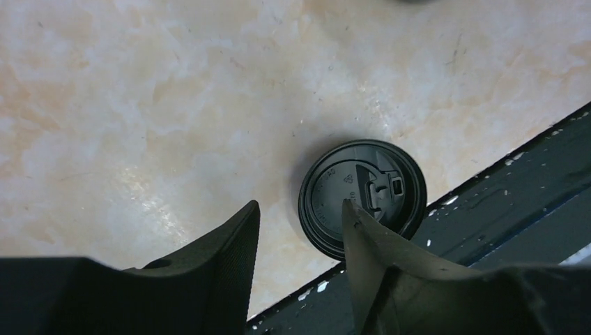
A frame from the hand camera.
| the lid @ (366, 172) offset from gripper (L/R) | Right 0.05 m |
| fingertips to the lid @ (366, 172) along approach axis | 0.05 m |
